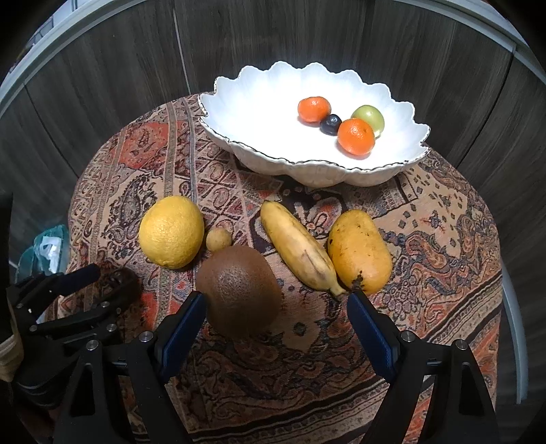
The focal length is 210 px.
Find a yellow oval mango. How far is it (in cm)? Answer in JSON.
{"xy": [359, 253], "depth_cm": 14.5}
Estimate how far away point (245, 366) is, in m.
0.134
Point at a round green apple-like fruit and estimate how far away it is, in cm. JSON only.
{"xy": [368, 113], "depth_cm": 22.2}
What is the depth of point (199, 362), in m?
0.134
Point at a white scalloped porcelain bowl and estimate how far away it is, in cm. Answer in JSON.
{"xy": [251, 119], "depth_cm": 26.0}
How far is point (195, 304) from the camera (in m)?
0.101
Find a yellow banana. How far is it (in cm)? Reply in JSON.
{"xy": [298, 248], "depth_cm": 15.7}
